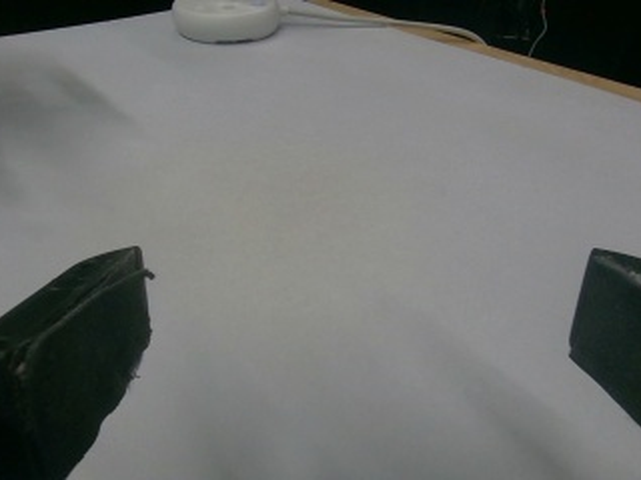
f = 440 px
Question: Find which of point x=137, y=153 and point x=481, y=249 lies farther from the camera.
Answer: point x=137, y=153

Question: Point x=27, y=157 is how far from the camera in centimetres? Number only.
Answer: 28.0

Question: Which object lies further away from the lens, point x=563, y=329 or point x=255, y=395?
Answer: point x=563, y=329

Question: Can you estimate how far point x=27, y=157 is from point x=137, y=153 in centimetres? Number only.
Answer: 7.1

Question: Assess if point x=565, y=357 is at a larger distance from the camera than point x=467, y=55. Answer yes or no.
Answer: no

